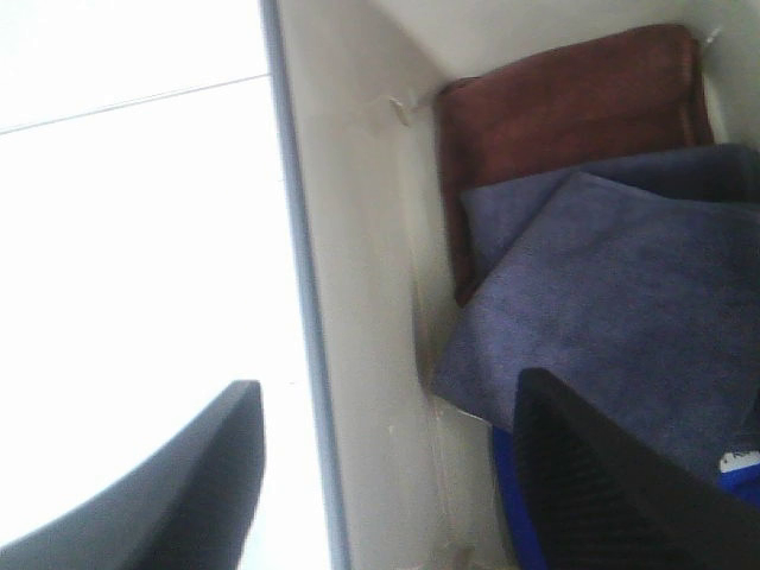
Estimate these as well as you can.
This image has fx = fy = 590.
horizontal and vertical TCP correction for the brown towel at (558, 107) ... 12.1 centimetres right, 2.9 centimetres up.
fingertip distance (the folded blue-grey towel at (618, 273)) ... 25.8 centimetres.
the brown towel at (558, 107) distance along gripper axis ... 29.3 centimetres.
